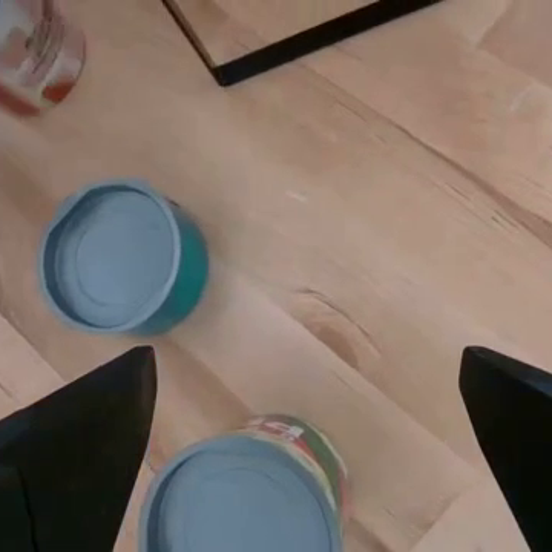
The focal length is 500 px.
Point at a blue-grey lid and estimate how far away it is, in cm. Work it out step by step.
Position in the image: (236, 500)
Edge pixels: (147, 493), (324, 493)
Size in the image = 324 - 147 = 177 px
Physical size ≈ 5.7 cm
Depth = focal length * physical size / size in the image = 500 * 5.7 / 177 = 16.1 cm
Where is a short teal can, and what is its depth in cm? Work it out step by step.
Position in the image: (124, 252)
Edge pixels: (40, 257), (207, 257)
Size in the image = 207 - 40 = 167 px
Physical size ≈ 6.9 cm
Depth = focal length * physical size / size in the image = 500 * 6.9 / 167 = 20.7 cm
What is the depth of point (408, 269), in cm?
20.4
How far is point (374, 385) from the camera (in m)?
0.201
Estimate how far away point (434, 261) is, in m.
0.202
